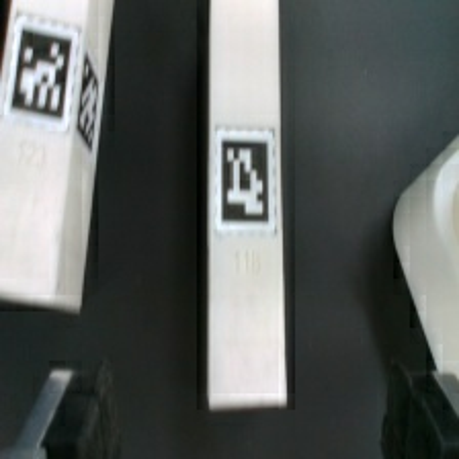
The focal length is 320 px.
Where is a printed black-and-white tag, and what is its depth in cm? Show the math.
Position in the image: (246, 164)
Endpoints: (218, 181), (273, 181)
Apparent size = 273 - 218 = 55 px
True size ≈ 2.3 cm
Depth = focal length * true size / apparent size = 320 * 2.3 / 55 = 13.4 cm
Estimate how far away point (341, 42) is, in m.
0.179
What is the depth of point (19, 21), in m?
0.131
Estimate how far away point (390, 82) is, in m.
0.180
